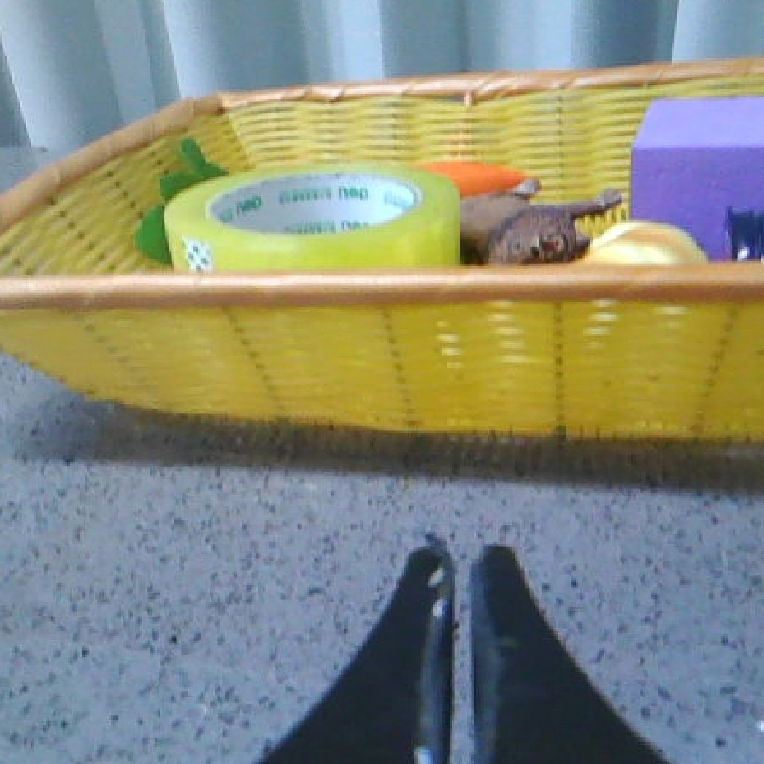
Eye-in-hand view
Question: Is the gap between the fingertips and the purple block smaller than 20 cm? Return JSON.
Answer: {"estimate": false}

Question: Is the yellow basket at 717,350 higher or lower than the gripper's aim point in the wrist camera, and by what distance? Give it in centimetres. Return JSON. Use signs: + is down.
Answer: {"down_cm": -0.2}

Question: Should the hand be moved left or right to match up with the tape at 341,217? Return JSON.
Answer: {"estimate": "left"}

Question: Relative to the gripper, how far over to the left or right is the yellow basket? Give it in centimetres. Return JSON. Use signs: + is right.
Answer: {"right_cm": 6.9}

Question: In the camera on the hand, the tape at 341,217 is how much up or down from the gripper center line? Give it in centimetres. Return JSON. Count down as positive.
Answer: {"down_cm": -0.9}

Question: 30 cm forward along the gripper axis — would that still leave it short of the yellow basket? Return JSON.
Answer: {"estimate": false}

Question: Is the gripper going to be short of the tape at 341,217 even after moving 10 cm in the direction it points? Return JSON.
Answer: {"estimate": true}

